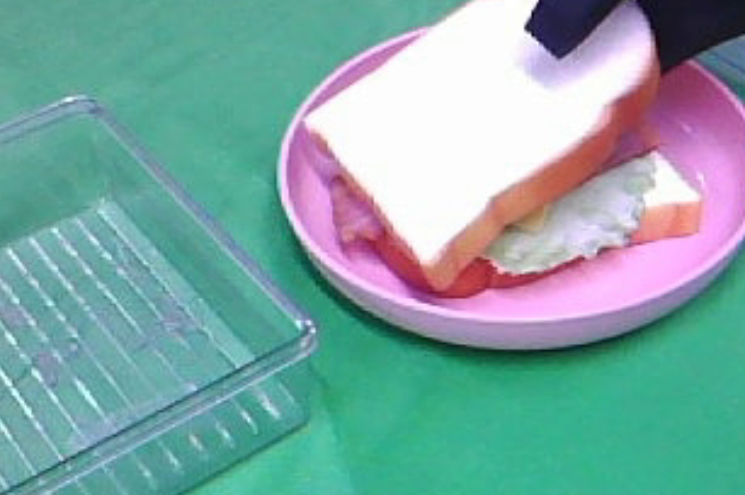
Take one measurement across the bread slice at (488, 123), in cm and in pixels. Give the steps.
Physical size ≈ 13.1 cm
Endpoints: (372, 205), (642, 16)
Size in pixels = √((642 − 372)² + (205 − 16)²) = 330 px
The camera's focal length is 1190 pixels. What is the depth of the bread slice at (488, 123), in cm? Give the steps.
Depth = focal length × physical size / size in pixels = 1190 × 13.1 / 330 = 47.2 cm
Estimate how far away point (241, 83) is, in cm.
61.7
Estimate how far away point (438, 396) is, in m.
0.475
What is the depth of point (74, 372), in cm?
49.0
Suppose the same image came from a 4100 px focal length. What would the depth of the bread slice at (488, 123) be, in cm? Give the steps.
Depth = focal length × physical size / size in pixels = 4100 × 13.1 / 330 = 162.8 cm
